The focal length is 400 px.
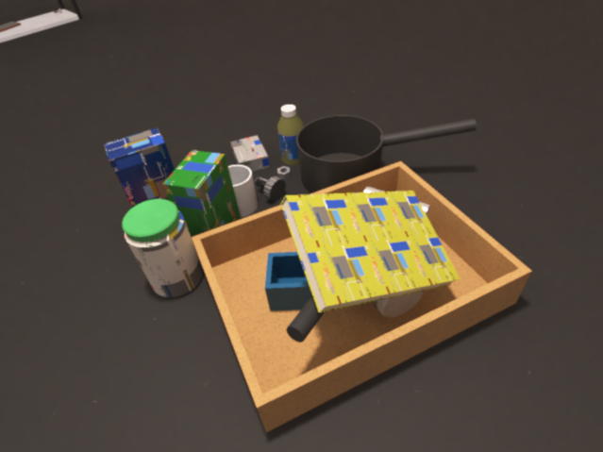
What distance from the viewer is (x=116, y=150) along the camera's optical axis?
666 millimetres

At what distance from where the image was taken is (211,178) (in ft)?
2.089

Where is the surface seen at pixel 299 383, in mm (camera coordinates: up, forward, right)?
(-179, 453, -2)

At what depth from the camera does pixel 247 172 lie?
2.524 feet

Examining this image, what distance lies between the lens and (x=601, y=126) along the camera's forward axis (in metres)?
0.903

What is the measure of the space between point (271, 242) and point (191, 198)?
6.48 inches

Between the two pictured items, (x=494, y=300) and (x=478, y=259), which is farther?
(x=478, y=259)

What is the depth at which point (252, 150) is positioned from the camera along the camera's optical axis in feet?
2.916

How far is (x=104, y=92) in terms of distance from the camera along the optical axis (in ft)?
4.094

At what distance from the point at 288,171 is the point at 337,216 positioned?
352 mm

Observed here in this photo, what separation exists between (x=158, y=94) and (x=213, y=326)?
2.847 feet

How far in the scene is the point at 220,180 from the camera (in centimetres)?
66.5

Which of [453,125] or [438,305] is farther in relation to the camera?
[453,125]

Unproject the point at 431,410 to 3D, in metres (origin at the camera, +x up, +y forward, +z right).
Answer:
(-0.228, 0.492, 0.161)

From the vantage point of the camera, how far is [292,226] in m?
0.505

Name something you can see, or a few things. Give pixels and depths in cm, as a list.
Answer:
- box [203,192]: 61.8 cm
- bolt [272,187]: 77.3 cm
- book [365,246]: 51.6 cm
- jar [163,247]: 57.0 cm

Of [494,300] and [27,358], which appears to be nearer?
[494,300]

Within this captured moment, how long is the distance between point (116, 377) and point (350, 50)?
119.6 centimetres
